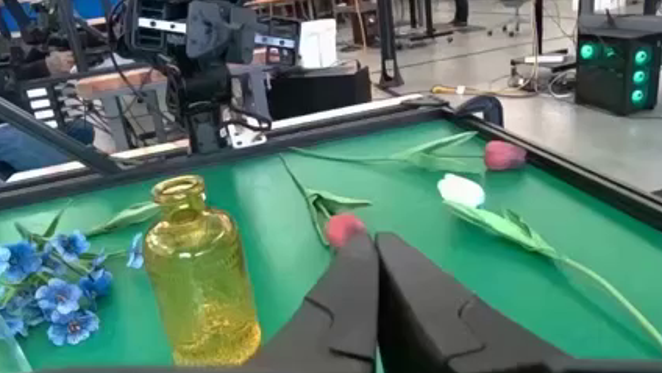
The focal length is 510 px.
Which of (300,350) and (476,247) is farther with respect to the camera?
(476,247)

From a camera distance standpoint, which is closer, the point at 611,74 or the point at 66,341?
the point at 66,341

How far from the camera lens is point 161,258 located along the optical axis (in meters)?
0.248

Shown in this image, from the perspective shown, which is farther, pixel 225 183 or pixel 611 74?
pixel 611 74

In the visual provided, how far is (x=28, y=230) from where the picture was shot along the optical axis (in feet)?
1.961

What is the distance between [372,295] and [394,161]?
1.881 feet

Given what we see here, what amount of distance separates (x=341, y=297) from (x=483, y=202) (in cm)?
42.7

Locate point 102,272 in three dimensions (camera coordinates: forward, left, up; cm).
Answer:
(43.4, 20.0, -7.5)

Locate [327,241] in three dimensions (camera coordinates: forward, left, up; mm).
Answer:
(466, 4, -50)

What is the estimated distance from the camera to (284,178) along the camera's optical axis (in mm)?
637

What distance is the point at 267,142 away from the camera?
759 mm

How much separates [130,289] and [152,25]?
28.4cm

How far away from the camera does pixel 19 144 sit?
2.122 m

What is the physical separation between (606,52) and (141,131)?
2.884 metres

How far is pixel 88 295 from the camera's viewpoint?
0.418m

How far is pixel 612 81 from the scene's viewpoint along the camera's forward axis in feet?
10.701

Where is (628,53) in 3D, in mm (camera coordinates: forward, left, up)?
(3093, -1809, 809)

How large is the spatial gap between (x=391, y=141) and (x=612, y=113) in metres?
3.127

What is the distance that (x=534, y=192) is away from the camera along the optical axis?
0.508 metres

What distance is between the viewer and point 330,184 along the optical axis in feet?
1.956

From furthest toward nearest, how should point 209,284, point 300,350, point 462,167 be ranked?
point 462,167, point 209,284, point 300,350

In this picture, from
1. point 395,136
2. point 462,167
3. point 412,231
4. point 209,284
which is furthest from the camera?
point 395,136

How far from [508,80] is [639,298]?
13.658 feet
